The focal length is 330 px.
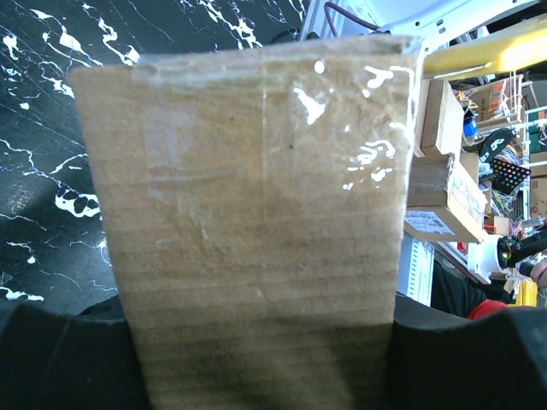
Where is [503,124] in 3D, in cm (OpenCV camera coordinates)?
(210.1, -77.0, 302.4)

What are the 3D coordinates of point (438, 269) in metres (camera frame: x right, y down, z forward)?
(0.522, 0.195, 1.053)

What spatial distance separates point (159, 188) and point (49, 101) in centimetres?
33.1

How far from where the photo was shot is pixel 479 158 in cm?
286.7

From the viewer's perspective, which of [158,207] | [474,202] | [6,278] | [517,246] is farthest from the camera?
[517,246]

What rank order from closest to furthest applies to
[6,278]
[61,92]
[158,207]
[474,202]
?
[158,207] < [6,278] < [61,92] < [474,202]

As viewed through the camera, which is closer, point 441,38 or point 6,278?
point 6,278

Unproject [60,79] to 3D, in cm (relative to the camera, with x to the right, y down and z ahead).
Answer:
(-20.4, -12.2, 31.4)

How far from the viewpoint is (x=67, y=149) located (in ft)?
1.02

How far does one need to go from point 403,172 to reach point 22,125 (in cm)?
34.6

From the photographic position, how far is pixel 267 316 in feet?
0.20

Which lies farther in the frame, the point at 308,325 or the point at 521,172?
the point at 521,172

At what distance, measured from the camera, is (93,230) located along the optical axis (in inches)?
12.66

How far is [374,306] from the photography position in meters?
0.06

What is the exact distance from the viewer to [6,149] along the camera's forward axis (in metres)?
0.28

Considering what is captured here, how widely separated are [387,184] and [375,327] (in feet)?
0.10

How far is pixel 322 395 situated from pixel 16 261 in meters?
0.31

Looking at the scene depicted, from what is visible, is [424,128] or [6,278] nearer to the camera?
[6,278]

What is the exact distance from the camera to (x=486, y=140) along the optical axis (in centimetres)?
284.0

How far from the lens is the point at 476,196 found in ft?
2.27

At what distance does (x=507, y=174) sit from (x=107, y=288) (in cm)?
350.1

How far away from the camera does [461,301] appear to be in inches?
42.92

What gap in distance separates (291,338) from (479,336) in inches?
1.36
